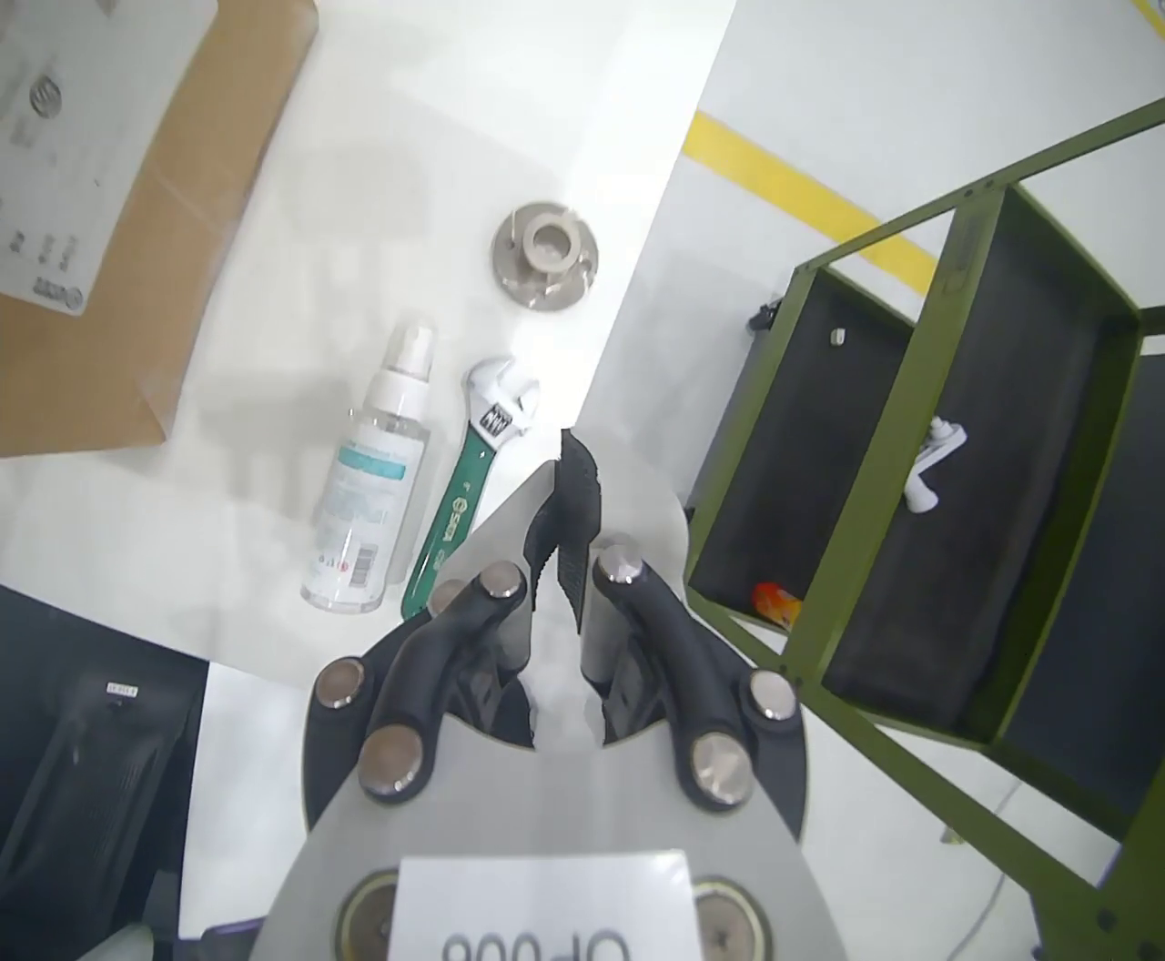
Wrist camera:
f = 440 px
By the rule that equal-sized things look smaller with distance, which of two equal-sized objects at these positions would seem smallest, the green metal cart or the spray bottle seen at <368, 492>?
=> the green metal cart
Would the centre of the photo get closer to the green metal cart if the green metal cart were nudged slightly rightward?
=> no
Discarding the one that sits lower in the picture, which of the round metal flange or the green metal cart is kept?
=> the round metal flange
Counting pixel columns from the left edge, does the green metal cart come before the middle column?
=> no
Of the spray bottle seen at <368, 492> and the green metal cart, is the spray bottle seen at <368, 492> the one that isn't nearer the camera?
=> no
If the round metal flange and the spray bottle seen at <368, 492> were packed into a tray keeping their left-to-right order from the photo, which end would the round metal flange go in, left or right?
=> right
